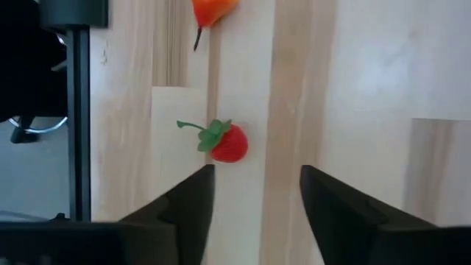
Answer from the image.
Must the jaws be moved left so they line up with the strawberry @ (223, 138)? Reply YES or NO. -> YES.
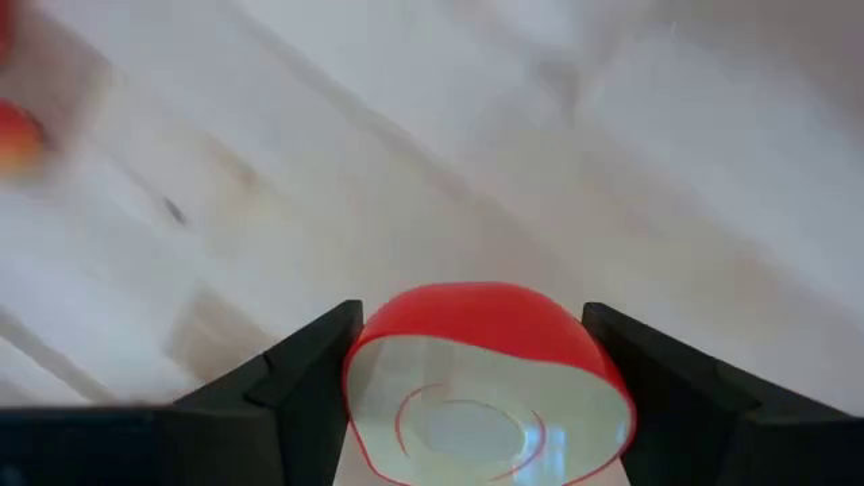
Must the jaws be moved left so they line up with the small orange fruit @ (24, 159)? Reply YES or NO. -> YES.
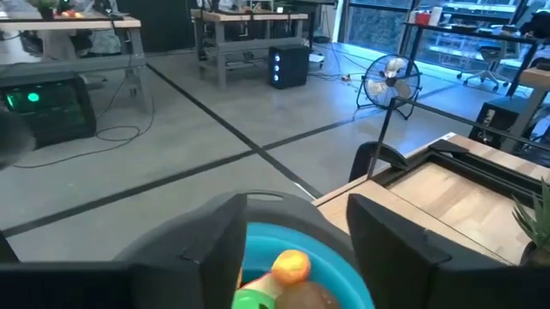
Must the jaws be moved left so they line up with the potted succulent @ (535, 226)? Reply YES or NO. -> NO.
